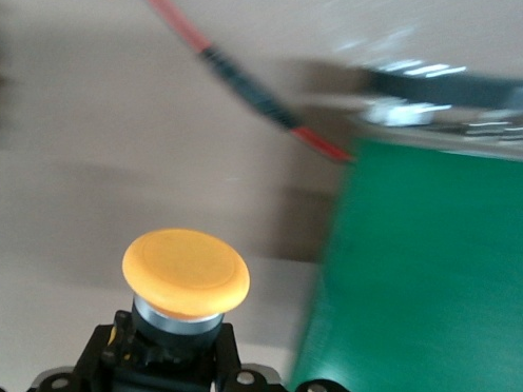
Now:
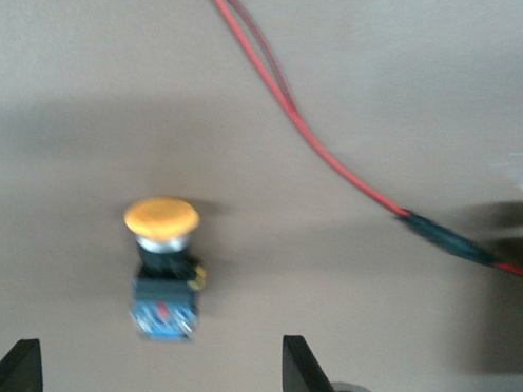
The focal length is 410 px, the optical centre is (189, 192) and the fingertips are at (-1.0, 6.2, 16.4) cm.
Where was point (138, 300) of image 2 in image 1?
out of view
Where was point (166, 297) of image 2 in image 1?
out of view
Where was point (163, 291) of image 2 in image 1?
out of view
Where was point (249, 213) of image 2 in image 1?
[30, 15]
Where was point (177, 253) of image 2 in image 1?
out of view
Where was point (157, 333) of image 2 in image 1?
out of view
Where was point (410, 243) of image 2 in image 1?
[209, 91]
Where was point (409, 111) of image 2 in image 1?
out of view
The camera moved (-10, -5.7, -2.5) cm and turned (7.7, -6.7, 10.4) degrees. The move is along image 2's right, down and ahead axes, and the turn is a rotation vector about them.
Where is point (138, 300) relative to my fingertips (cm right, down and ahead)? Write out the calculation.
Match in image 1: out of view, so can't triangulate
Depth ≈ 23.1 cm
Right of the camera = (x − centre x) × depth ÷ focal length = (138 − 189) × 23.1 ÷ 410 = -2.9 cm
Down from the camera = (y − centre y) × depth ÷ focal length = (300 − 192) × 23.1 ÷ 410 = 6.1 cm
From the fingertips = (right, down, depth) − fingertips = (-2.9, 6.1, 23.1) − (-1.0, 6.2, 16.4) = (-1.9, -0.1, 6.7) cm
Between the fingers? no
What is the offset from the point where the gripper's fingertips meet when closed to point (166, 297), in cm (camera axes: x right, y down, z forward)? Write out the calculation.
Match in image 1: out of view, so can't triangulate
Depth ≈ 22.9 cm
Right of the camera = (x − centre x) × depth ÷ focal length = (166 − 189) × 22.9 ÷ 410 = -1.3 cm
Down from the camera = (y − centre y) × depth ÷ focal length = (297 − 192) × 22.9 ÷ 410 = 5.9 cm
From the fingertips = (right, down, depth) − fingertips = (-1.3, 5.9, 22.9) − (-1.0, 6.2, 16.4) = (-0.3, -0.3, 6.5) cm
Between the fingers? no
